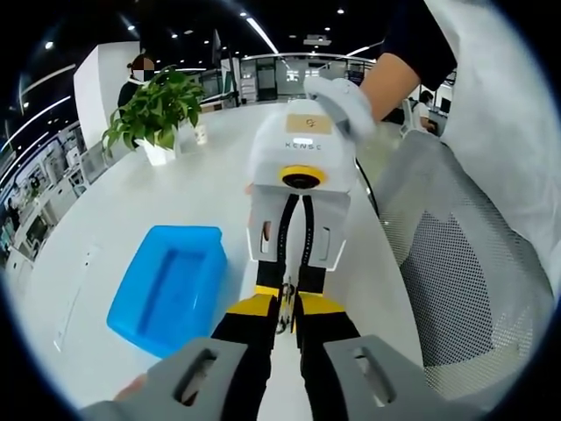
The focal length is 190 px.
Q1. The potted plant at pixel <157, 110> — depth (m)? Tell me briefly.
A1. The z-distance from the camera to the potted plant at pixel <157, 110> is 0.366m.

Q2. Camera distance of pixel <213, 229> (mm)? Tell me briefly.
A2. From the viewpoint of this photo, pixel <213, 229> is 221mm away.

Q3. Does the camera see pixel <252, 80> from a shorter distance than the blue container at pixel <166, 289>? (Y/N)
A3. N.

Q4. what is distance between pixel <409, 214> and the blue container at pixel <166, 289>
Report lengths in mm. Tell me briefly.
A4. Measured point to point, pixel <409, 214> and the blue container at pixel <166, 289> are 394mm apart.

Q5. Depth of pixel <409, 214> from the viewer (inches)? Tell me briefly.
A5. Pixel <409, 214> lies at roughly 10.4in from the camera.

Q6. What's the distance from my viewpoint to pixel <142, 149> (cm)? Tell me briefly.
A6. Seen from the camera, pixel <142, 149> lies at a depth of 82.3cm.

